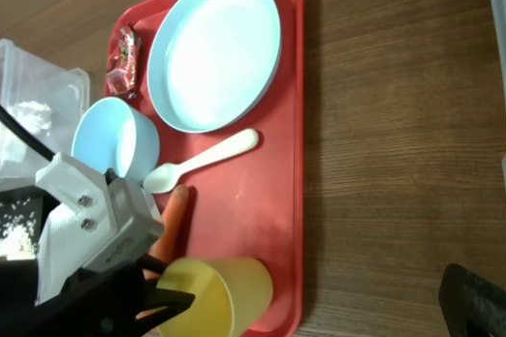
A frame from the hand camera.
Query: Which edge of the image, right or left, is the spoon at (162, 178) closer to than the gripper is?
Result: left
Query: When listing objects in order starting from the image's left edge, does the spoon at (162, 178) come after or before the gripper?
Result: before
Query: Taking the top-left corner as the origin, which would have the minimum y pixel coordinate, the spoon at (162, 178) or the candy wrapper at (121, 76)?
Result: the candy wrapper
